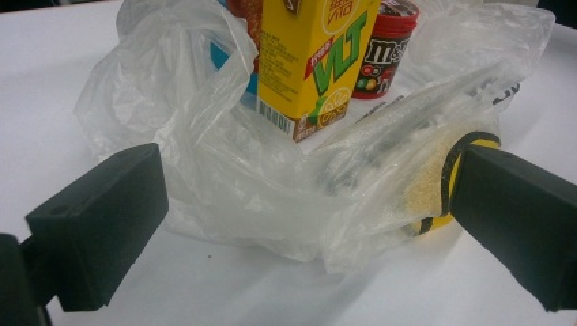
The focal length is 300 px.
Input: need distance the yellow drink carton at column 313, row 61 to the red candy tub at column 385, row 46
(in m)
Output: 0.091 m
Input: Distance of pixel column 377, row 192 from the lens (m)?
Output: 0.152 m
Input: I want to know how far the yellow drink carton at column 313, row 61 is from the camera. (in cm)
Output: 17.3 cm
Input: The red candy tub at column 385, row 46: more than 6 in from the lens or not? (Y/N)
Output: Y
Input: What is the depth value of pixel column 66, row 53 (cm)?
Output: 26.9 cm
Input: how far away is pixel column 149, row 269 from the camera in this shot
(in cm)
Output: 14.3 cm
